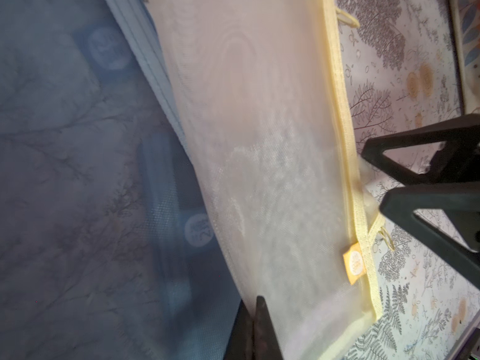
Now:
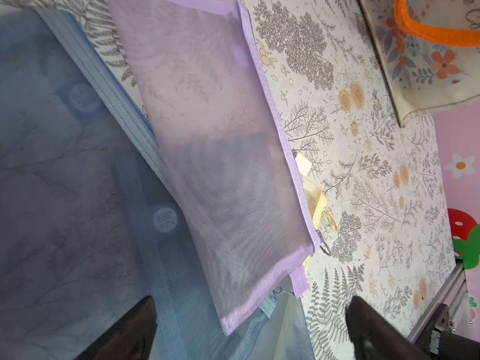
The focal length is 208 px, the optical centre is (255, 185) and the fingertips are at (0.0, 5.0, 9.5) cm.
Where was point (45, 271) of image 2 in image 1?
[43, 281]
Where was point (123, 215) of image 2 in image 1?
[147, 212]
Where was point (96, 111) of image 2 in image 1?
[124, 69]
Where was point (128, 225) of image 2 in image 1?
[152, 227]
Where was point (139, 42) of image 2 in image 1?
out of view
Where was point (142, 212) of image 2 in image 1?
[171, 214]
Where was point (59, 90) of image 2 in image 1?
[76, 31]
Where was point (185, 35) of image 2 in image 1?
out of view
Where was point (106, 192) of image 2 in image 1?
[127, 180]
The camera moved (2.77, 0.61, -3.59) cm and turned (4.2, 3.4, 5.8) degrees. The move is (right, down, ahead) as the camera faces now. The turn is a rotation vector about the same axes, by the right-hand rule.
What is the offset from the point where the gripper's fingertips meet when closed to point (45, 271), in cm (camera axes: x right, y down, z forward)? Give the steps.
In image 1: (43, 281)
Lens distortion: small
Without the rotation = (43, 281) rotated by (-4.2, -3.4, -5.8) degrees = (19, 332)
Parallax in y = 332 - 271 = 61 px
Pixels from centre = 332 - 185 = 147 px
Depth = (focal length * move down - pixels from centre * move ahead) / parallax = (208 * 0.61 - 147 * (-3.59)) / 61 = (126.88 - (-527.73)) / 61 = 654.61 / 61 = 10.7 cm
Right of the camera ≈ -10.8 cm
Down from the camera ≈ 4.1 cm
From the fingertips = (right, down, depth) - fingertips = (-10.8, 4.1, 10.7) - (0.0, 5.0, 9.5) = (-10.8, -0.9, 1.2) cm
Would the fingertips close on that exact spot? no
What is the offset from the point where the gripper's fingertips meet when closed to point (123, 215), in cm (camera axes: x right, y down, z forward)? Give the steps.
In image 1: (147, 212)
Lens distortion: small
Without the rotation = (147, 212) rotated by (-4.2, -3.4, -5.8) degrees = (133, 241)
Parallax in y = 241 - 215 = 26 px
Pixels from centre = 241 - 185 = 56 px
Depth = (focal length * move down - pixels from centre * move ahead) / parallax = (208 * 0.61 - 56 * (-3.59)) / 26 = (126.88 - (-201.04)) / 26 = 327.92 / 26 = 12.6 cm
Right of the camera ≈ -8.0 cm
Down from the camera ≈ 1.6 cm
From the fingertips = (right, down, depth) - fingertips = (-8.0, 1.6, 12.6) - (0.0, 5.0, 9.5) = (-8.0, -3.4, 3.1) cm
Would the fingertips close on that exact spot? no
